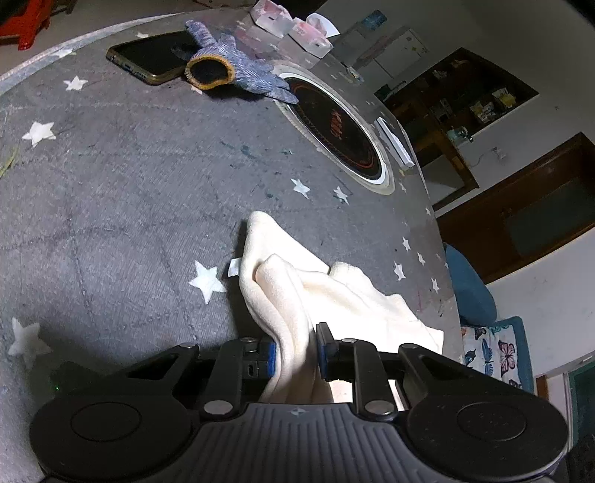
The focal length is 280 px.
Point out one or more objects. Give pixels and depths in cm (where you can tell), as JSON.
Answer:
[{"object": "round black cooktop", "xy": [334, 130], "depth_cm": 42.1}, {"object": "cream cloth", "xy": [297, 282], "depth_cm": 15.7}, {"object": "dark phone", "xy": [148, 60], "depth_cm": 18.3}, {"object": "tabletop", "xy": [130, 178], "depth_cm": 14.6}, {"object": "blue knitted work glove", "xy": [238, 62]}]

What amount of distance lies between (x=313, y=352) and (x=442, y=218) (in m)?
2.65

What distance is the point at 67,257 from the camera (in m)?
0.10

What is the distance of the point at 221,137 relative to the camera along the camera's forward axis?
8.68 inches

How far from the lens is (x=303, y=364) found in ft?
0.41

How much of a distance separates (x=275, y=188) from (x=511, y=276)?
2.07 meters

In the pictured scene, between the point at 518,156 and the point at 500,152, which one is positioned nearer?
the point at 518,156

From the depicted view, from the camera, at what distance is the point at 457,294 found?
3.848 feet

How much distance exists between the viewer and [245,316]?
0.547 feet

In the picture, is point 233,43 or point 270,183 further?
point 233,43

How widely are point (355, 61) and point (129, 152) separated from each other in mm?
4864

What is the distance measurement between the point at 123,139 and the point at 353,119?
0.49m

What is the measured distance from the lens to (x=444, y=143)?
1876mm

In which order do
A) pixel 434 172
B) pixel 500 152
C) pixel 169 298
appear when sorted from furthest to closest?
pixel 434 172 > pixel 500 152 > pixel 169 298

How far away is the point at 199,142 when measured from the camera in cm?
19.9

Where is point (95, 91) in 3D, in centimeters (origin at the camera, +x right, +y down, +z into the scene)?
(-16.4, -13.7, 14.4)

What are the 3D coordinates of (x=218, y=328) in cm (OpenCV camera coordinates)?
(-4.6, 3.8, 15.1)

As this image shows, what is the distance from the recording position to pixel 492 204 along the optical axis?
201.6 centimetres
